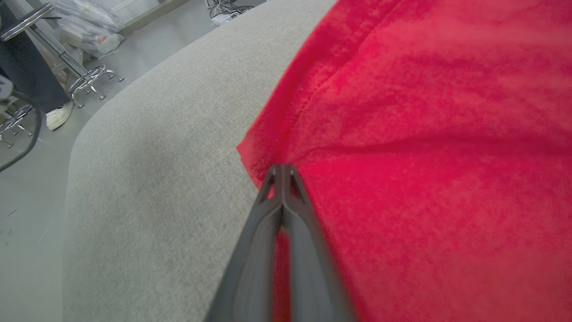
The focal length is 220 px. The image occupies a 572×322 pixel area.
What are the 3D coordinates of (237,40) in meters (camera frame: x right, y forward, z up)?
(-0.059, 0.277, 0.150)

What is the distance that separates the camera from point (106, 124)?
0.237m

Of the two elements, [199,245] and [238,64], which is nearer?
[199,245]

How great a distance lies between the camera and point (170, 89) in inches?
9.28

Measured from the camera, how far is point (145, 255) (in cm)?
12.9

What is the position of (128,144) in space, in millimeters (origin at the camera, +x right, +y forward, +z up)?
(-141, 198, 13)

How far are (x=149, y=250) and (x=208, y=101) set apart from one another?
0.419 feet

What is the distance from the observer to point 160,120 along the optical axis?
0.203 metres

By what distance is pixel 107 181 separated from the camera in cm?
17.8

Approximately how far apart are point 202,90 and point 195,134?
0.208ft

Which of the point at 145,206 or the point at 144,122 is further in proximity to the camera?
the point at 144,122

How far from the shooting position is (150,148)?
0.183 m

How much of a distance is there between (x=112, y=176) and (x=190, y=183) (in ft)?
0.279

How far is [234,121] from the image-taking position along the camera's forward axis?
0.173 meters

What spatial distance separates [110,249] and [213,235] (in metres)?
0.078

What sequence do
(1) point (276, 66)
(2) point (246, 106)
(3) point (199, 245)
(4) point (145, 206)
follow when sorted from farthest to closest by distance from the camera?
1. (1) point (276, 66)
2. (2) point (246, 106)
3. (4) point (145, 206)
4. (3) point (199, 245)

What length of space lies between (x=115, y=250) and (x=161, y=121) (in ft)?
0.370

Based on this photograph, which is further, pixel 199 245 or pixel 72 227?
pixel 72 227

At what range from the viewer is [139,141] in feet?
0.639

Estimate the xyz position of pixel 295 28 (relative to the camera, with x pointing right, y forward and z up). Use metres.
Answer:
(0.014, 0.259, 0.153)

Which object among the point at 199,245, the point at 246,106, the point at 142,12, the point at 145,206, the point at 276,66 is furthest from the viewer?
the point at 142,12

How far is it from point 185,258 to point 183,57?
0.852 ft

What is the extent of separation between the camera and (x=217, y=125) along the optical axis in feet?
0.574
